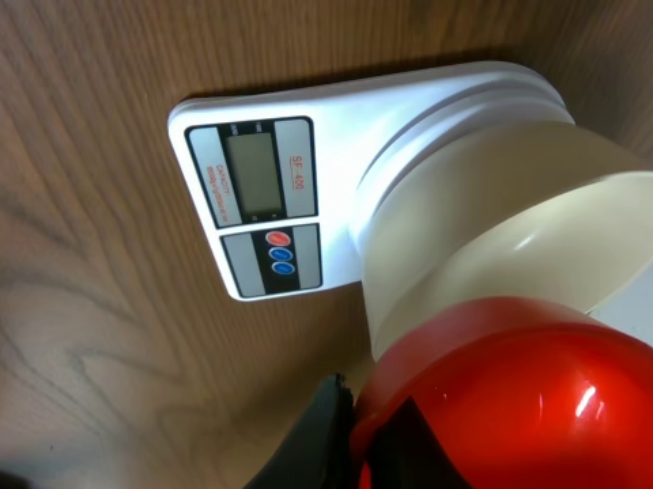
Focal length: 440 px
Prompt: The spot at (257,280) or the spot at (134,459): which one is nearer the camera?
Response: the spot at (257,280)

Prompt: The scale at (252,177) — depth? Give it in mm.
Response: 219 mm

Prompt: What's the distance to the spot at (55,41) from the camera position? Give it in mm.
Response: 167 mm

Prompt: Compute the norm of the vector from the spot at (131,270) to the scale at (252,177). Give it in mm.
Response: 107 mm

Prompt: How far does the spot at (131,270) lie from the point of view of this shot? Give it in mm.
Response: 272 mm

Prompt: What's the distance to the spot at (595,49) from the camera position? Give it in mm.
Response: 234 mm

